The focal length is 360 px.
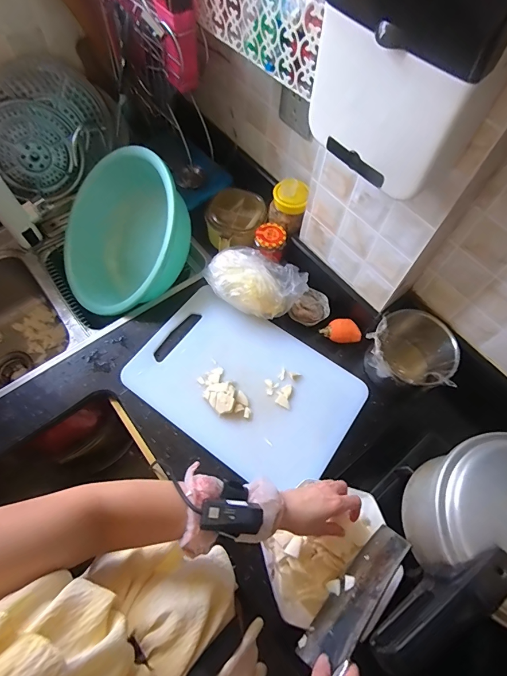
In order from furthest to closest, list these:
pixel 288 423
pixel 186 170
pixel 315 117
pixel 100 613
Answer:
pixel 186 170 → pixel 288 423 → pixel 315 117 → pixel 100 613

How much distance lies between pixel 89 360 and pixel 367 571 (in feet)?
2.072

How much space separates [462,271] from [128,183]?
75.6 centimetres

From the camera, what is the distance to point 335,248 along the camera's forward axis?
0.717 metres

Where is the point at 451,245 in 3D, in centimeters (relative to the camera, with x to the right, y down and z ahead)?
(33.5, -15.6, 61.3)

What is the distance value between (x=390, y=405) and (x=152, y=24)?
817 mm

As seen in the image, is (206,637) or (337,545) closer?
(206,637)

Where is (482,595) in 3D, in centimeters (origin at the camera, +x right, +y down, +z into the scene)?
(24.9, 28.0, 39.2)

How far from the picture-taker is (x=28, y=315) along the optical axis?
1051 millimetres

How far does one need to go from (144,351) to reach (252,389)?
0.787 feet

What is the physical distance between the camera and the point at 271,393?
0.726 m

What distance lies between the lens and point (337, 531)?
54.0 centimetres

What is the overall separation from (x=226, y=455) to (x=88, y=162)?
0.815 metres

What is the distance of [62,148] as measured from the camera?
86.1cm

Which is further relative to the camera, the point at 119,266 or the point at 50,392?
the point at 119,266

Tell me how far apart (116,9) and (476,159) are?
2.262 feet

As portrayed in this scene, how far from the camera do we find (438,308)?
2.378ft

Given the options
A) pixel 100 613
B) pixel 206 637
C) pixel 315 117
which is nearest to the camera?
pixel 100 613

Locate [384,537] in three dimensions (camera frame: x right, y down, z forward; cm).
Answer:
(19.0, 29.0, 52.3)

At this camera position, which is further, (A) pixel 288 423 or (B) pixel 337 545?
(A) pixel 288 423

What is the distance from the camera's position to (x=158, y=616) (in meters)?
0.383

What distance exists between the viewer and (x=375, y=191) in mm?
574

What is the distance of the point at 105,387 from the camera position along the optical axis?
28.58 inches
